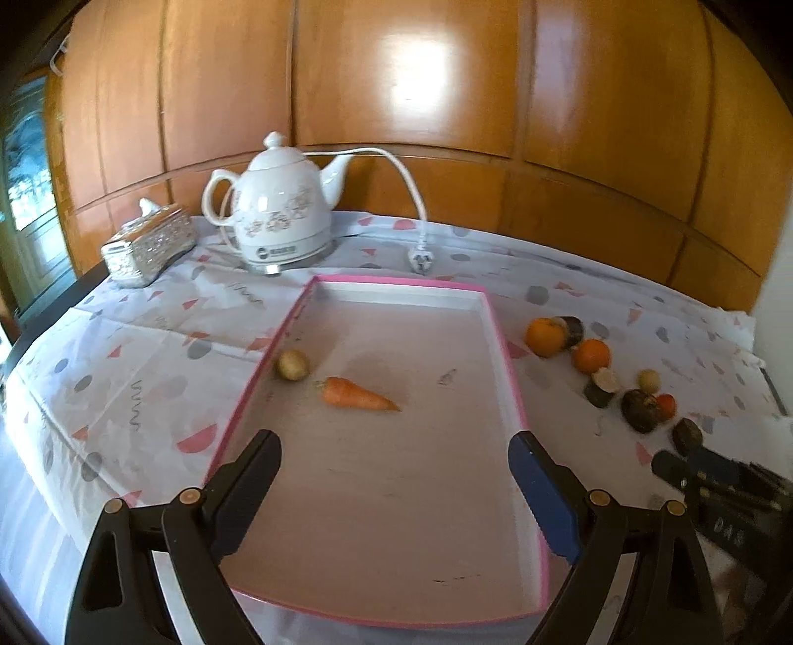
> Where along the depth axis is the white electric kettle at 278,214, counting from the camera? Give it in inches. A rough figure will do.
14 inches.
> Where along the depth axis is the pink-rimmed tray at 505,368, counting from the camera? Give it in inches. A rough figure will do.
9 inches.
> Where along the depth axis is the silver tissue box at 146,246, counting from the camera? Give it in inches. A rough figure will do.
15 inches.
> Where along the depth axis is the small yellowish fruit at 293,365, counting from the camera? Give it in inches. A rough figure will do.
9 inches.
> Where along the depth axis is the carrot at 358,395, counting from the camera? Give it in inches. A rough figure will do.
8 inches.
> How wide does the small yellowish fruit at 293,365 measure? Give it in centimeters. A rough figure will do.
3 centimeters wide.
